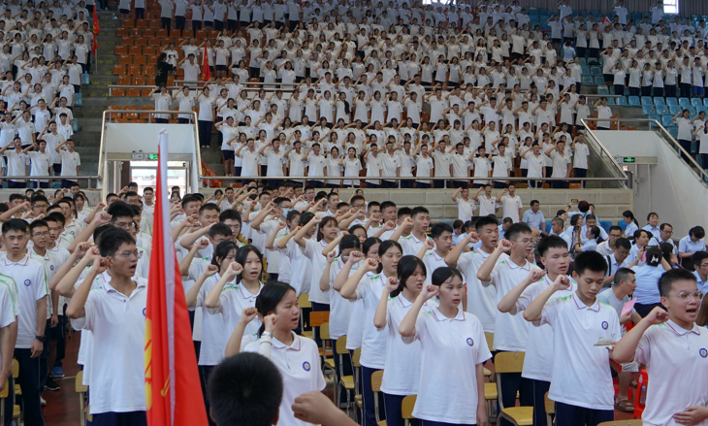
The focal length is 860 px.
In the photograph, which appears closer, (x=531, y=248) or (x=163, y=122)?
(x=531, y=248)

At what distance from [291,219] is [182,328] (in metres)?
7.55

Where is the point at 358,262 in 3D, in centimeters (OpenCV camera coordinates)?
(3, 39, 685)

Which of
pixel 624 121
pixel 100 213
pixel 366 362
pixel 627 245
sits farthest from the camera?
pixel 624 121

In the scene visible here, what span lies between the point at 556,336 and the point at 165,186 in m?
3.11

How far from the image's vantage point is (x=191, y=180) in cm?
1745

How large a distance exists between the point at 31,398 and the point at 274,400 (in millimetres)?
5686

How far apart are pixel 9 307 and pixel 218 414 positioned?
13.9 feet

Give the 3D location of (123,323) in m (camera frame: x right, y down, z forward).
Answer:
(-1.42, 0.68, 5.23)

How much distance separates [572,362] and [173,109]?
50.0 feet

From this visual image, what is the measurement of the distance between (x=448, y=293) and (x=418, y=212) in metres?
4.45

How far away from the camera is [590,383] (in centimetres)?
551

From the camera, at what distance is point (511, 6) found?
2932 centimetres

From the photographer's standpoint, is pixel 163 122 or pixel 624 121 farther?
pixel 624 121

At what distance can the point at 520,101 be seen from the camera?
2122 cm

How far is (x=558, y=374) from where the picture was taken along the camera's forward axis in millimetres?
5626

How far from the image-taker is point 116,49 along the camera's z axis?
77.3 feet

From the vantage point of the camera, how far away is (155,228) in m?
3.47

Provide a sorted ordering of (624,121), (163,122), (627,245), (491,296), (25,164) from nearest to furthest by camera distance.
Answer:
1. (491,296)
2. (627,245)
3. (25,164)
4. (163,122)
5. (624,121)

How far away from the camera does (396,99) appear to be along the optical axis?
66.2 feet

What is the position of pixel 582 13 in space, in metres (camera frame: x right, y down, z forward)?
(8.30, -7.30, 31.73)

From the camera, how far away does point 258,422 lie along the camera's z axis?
7.55 ft

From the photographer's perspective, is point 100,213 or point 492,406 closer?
point 100,213
